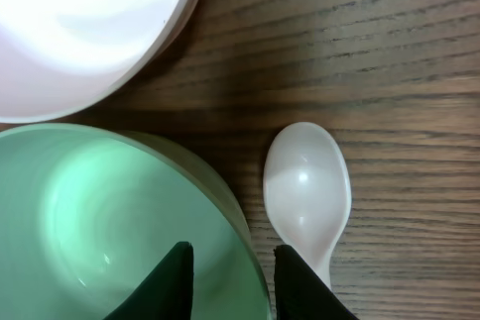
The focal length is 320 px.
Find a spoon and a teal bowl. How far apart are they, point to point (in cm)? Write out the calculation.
Spoon: at (306, 176), depth ≈ 12.5 cm
Teal bowl: at (61, 206), depth ≈ 14.2 cm
Difference across the image ≈ 10.6 cm
Depth difference = 14.2 - 12.5 = 1.7 cm
Straight-line distance = √(difference across the image² + depth difference²) = √(10.6² + 1.7²) = 10.7 cm
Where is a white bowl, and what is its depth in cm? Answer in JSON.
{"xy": [35, 41], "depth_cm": 13.3}
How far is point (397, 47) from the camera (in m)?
0.115
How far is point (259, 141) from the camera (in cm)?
13.0
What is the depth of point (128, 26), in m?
0.127
